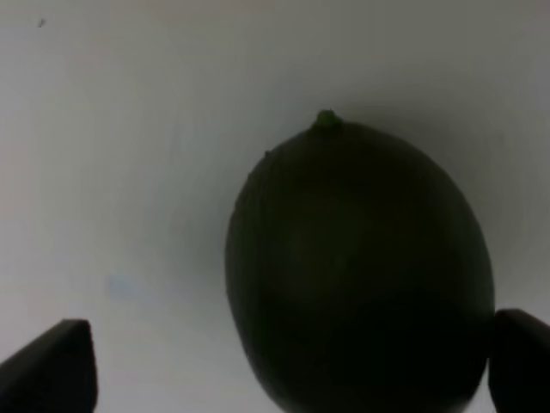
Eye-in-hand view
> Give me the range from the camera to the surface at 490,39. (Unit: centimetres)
That's 16.3 centimetres.
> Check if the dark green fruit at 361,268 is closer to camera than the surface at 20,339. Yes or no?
Yes.
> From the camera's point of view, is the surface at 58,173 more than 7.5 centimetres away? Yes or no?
Yes.
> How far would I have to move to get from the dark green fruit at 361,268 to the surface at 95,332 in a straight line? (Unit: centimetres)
Around 12.3 centimetres, point to point.
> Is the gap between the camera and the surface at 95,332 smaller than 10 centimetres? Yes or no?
No.
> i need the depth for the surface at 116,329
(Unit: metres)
That's 0.186 metres.
